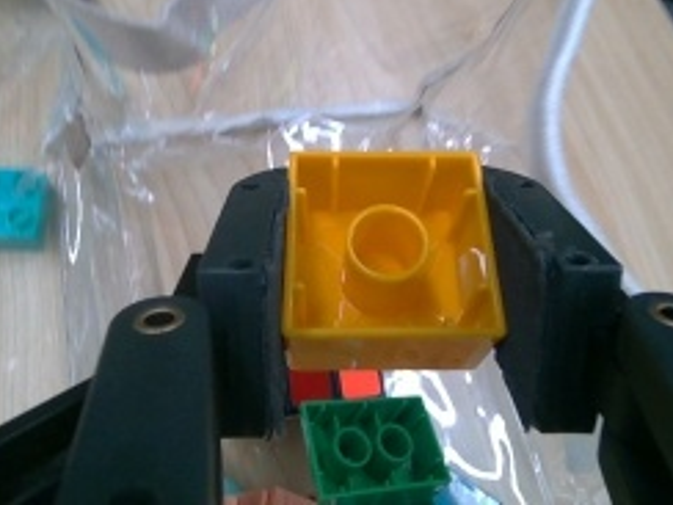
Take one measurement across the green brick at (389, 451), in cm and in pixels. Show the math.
Actual span ≈ 4.6 cm
Edges: (307, 451), (439, 451)
Apparent span = 439 - 307 = 132 px
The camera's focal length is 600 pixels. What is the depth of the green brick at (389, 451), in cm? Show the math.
Distance from the camera = focal length · actual span / apparent span = 600 · 4.6 / 132 = 20.9 cm
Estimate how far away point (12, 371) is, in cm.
24.2
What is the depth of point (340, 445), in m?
0.202
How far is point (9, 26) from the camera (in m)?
0.313
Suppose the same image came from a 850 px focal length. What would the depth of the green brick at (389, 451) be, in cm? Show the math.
Distance from the camera = focal length · actual span / apparent span = 850 · 4.6 / 132 = 29.6 cm
